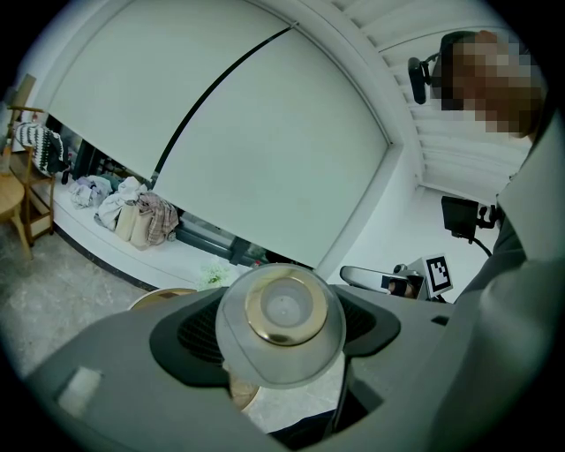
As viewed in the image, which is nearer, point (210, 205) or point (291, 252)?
point (210, 205)

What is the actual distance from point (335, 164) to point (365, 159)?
47.1 centimetres

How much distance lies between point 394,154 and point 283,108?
1.51m

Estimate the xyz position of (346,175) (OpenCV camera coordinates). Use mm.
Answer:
(674, -507, 1263)

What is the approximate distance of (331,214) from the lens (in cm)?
135.4

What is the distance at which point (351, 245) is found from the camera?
1350mm

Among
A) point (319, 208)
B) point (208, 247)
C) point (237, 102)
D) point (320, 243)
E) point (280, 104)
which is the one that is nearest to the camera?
point (237, 102)

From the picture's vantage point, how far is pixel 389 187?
4.223ft

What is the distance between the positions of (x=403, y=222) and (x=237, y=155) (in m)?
2.23

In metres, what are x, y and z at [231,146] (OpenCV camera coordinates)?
(-0.343, -0.539, 0.816)

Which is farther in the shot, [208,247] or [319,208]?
[319,208]

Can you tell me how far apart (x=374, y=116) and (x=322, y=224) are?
1.46 m

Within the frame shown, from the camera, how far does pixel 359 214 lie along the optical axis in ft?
4.67

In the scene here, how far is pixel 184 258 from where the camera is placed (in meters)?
0.85

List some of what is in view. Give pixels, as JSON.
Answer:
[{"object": "small container", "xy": [281, 322]}]

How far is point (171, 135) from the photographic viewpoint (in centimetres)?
63.2

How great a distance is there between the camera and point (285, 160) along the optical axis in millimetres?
990

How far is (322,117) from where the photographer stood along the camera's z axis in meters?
0.96
